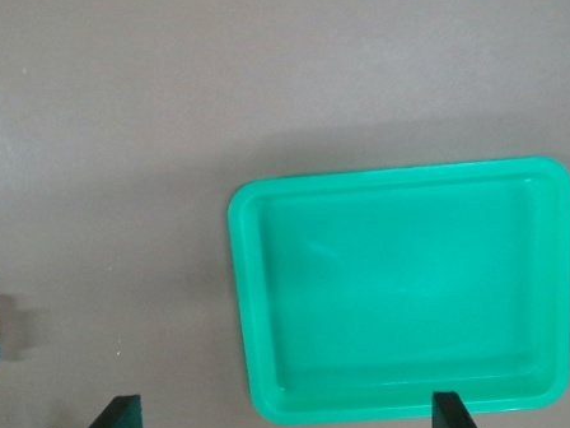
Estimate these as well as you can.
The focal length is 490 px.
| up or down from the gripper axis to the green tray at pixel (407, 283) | down |
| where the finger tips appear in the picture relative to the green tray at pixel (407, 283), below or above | below |
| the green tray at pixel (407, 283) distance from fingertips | 366mm |
